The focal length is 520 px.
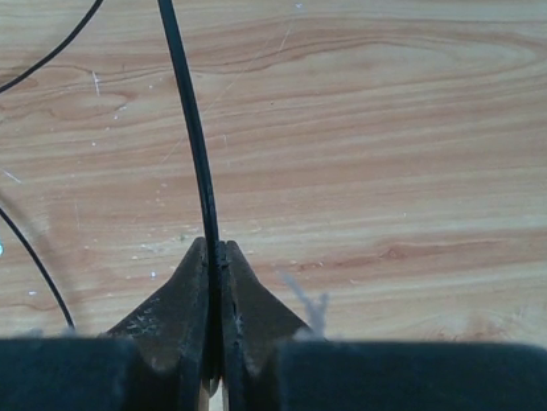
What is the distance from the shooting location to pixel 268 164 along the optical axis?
0.299 metres

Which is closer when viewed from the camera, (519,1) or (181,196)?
(181,196)

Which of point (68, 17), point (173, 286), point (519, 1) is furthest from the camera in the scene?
point (519, 1)

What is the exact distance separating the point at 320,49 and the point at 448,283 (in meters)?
0.157

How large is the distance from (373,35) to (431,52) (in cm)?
3.6

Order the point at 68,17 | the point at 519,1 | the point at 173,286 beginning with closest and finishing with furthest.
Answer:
the point at 173,286
the point at 68,17
the point at 519,1

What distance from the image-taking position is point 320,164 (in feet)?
0.996

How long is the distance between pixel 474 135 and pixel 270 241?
13.7 centimetres

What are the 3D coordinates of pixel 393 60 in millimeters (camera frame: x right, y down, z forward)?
(70, -86, 308)

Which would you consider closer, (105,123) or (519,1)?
(105,123)

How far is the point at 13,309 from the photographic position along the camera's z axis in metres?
0.280

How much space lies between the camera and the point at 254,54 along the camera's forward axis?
296mm

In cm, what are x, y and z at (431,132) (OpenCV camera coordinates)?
(9.3, -4.3, 31.3)

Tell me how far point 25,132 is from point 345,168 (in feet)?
0.608

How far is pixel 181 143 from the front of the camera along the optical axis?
29.1 cm

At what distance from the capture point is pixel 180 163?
0.956 ft

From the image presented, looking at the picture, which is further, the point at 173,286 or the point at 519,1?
the point at 519,1

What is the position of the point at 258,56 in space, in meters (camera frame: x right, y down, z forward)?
(-0.009, -0.087, 0.296)

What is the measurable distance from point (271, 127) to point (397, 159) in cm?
7.6

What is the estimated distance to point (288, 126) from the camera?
300mm

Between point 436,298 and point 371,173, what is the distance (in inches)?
3.27

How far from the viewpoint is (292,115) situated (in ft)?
0.985

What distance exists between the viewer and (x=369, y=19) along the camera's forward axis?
30.5 cm
